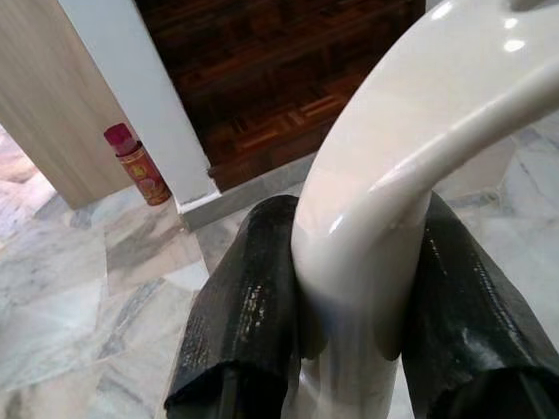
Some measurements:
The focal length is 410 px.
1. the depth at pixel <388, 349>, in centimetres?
Approximately 7.3cm.
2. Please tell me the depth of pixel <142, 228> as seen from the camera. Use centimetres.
About 145.0cm from the camera.
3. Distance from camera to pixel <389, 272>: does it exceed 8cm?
No.
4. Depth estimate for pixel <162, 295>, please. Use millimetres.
Maybe 1186mm.
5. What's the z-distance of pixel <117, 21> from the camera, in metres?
0.952m or so.
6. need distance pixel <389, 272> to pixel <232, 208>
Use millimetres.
Looks like 1306mm.
